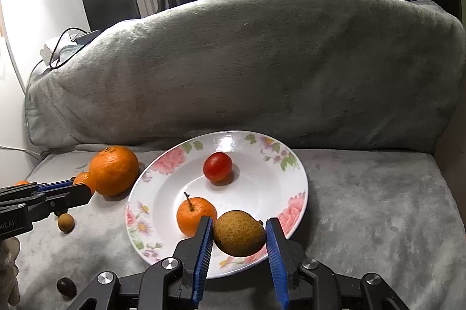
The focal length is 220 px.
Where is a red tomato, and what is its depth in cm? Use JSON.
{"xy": [217, 167], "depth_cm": 22.5}
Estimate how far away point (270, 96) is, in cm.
22.9
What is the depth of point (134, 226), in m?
0.181
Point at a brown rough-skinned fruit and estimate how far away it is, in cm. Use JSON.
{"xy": [239, 233], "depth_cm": 10.6}
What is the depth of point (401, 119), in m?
0.194
